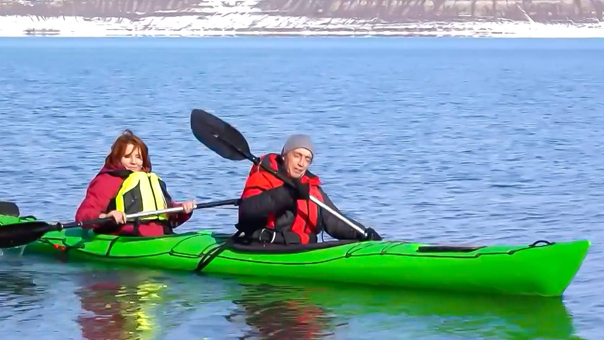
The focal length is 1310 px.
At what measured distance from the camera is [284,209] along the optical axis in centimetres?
1151

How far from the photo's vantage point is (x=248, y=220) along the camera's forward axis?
1153cm

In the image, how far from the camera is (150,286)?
1187cm

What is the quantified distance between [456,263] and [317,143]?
55.4 feet

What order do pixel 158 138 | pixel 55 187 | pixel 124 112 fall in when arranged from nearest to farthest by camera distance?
pixel 55 187, pixel 158 138, pixel 124 112

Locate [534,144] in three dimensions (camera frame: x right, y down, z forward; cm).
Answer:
(483, -53, 2722)

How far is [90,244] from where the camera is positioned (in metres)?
13.0

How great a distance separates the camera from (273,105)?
4222cm

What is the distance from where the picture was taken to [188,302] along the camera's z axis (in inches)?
441

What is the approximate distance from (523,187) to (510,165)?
10.7 feet

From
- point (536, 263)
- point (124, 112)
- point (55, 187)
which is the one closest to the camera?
point (536, 263)

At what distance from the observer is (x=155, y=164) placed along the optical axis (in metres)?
23.3

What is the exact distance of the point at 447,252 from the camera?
1125 centimetres

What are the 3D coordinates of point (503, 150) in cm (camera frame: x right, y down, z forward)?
(395, -38, 2573)

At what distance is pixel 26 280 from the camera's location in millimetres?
12380

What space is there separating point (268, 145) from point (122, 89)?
26.4 metres

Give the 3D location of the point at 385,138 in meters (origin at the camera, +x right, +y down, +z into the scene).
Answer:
(1.82, -0.69, 28.74)

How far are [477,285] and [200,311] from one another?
2354 millimetres

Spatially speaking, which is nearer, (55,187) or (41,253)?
(41,253)

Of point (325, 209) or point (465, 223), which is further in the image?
point (465, 223)

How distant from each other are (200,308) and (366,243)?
172 centimetres

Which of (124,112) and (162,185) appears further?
(124,112)

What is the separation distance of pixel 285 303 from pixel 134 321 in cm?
134
